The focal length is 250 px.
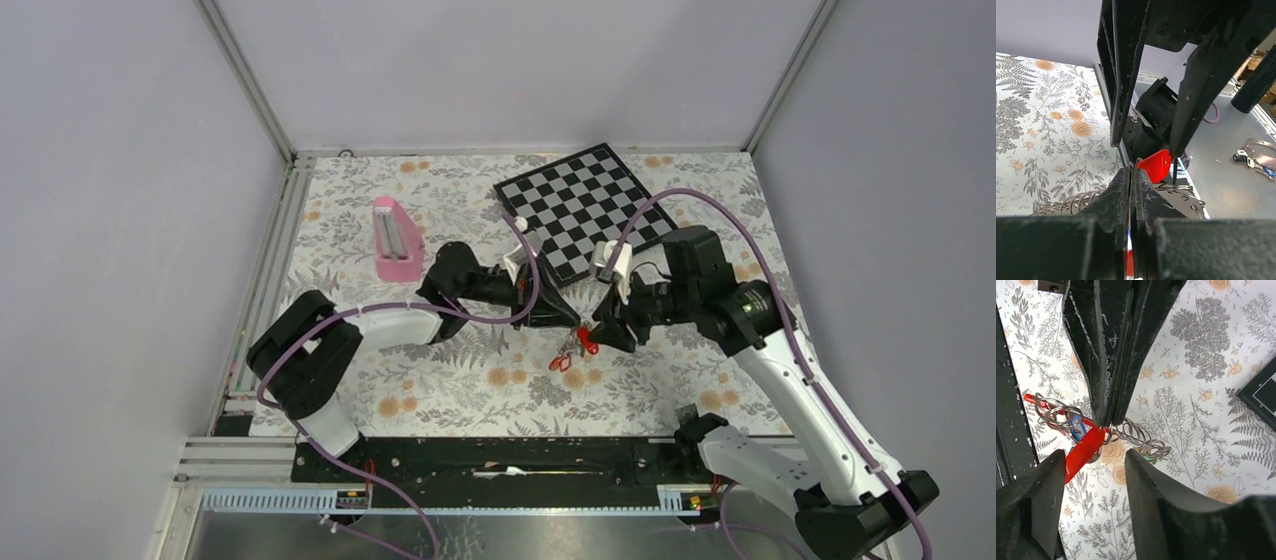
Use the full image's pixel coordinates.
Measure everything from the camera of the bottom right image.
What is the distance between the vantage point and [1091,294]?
14.2 cm

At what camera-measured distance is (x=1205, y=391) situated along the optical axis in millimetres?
392

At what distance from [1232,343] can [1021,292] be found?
343 millimetres

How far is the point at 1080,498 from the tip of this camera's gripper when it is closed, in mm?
243

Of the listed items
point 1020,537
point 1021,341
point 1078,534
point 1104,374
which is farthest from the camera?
point 1021,341

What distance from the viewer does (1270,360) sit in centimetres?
40.2

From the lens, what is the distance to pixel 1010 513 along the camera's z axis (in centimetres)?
5.6

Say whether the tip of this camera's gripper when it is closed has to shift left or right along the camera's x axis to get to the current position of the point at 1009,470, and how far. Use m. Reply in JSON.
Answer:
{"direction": "left", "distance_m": 0.168}

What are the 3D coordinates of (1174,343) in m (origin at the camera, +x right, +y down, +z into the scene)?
(0.056, -0.116, 0.398)

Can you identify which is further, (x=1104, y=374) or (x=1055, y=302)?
(x=1055, y=302)

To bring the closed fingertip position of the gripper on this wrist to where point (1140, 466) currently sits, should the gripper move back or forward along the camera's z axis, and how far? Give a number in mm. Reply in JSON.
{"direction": "back", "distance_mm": 35}

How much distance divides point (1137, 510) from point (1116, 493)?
0.872 feet

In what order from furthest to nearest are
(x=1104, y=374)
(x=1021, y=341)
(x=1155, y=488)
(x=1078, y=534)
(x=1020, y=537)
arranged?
(x=1021, y=341), (x=1078, y=534), (x=1104, y=374), (x=1155, y=488), (x=1020, y=537)

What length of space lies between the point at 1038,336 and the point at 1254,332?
0.330m

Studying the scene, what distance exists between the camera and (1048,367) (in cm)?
38.1

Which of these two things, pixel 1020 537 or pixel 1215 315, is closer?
pixel 1020 537

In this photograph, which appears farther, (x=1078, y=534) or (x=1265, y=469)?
(x=1265, y=469)

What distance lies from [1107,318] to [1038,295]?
0.349 m

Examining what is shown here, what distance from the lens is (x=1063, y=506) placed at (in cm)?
36.0

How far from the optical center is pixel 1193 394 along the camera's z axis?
39.0 cm

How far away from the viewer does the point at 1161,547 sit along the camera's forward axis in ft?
0.236

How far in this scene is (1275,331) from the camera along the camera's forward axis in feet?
1.340

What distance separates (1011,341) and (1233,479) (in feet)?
1.305

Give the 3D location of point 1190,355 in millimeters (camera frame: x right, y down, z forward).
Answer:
(80, -97, 397)

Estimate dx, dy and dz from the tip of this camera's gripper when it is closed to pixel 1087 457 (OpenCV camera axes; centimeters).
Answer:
(-0.7, 0.4, 1.0)

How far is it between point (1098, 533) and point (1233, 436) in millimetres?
240

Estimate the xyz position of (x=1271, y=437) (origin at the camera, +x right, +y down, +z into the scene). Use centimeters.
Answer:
(18.9, 2.5, 39.0)
